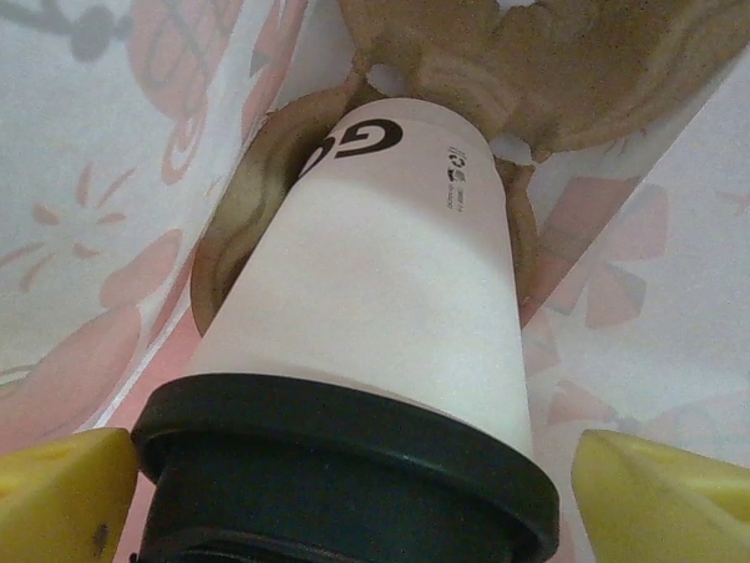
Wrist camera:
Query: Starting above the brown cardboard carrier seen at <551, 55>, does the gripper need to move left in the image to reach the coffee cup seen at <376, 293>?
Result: Yes
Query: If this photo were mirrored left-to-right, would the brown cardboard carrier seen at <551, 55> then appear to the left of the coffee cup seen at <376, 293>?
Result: Yes
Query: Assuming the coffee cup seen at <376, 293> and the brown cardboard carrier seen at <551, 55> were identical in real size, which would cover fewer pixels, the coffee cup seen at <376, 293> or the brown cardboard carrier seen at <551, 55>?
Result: The brown cardboard carrier
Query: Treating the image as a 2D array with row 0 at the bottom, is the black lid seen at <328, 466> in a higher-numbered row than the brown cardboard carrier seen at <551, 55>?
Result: No
